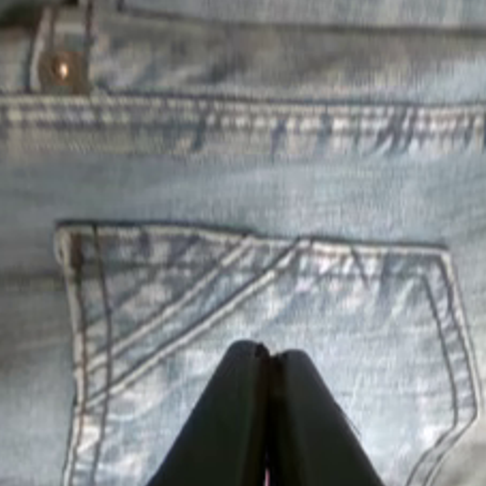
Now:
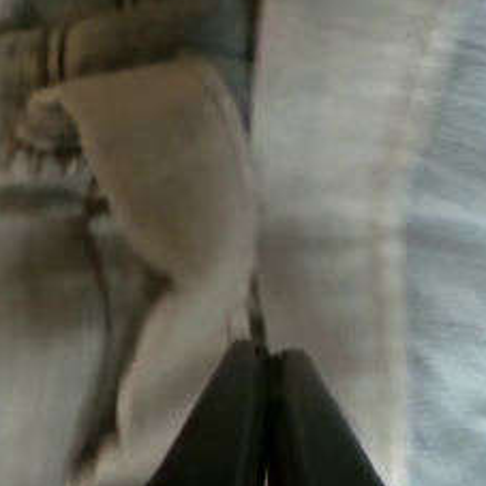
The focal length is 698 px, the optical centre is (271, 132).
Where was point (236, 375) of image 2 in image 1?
on the gripper
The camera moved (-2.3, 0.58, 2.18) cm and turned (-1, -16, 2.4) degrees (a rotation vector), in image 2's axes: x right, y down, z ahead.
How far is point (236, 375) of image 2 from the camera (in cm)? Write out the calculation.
Same point in image 1: it moves with the camera, so can't triangulate
Estimated depth ≈ 8.0 cm
